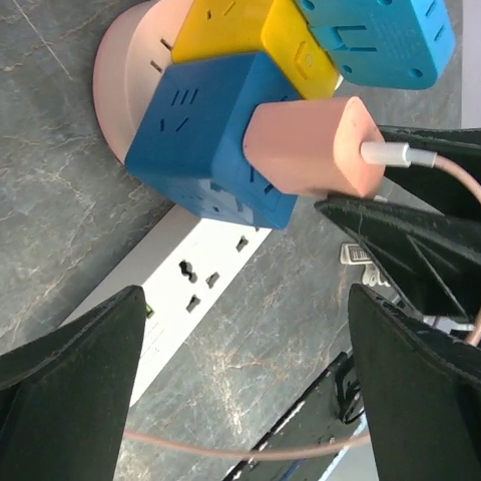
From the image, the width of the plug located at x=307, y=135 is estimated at 1.9 inches.
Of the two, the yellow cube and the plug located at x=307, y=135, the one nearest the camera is the plug.
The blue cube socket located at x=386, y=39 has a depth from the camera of 7.0 inches.
